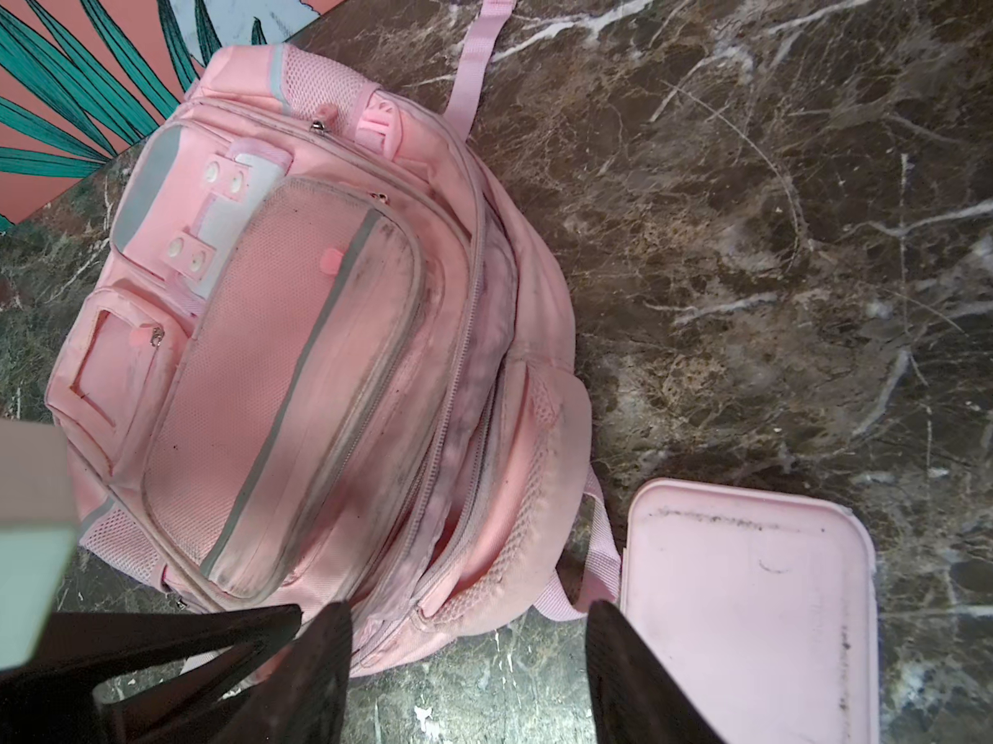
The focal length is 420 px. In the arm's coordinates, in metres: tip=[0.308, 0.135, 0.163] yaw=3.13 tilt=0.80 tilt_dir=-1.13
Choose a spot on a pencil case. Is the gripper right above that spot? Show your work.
Pencil case: pixel (750, 612)
Where the gripper would land: (556, 556)
Offset right in the image ~ 0.074 m
Offset up in the image ~ -0.018 m
Image right, in the arm's axes = (cos(yaw), sin(yaw)) = (cos(3.13), sin(3.13)) = (-1.000, 0.012)
Image up, in the arm's axes = (-sin(yaw), cos(yaw)) = (-0.012, -1.000)
Move = offset right * image right + offset up * image up = 0.074 * (-1.000, 0.012) + (-0.018) * (-0.012, -1.000) = (-0.074, 0.019) m
Goal = tip + move = (0.308, 0.135) + (-0.074, 0.019) = (0.234, 0.154) m
Distance to move = sqrt((-0.074)**2 + 0.019**2) = 0.076 m
Lined up (within 0.02 m)? 0.076 >= 0.02, so no
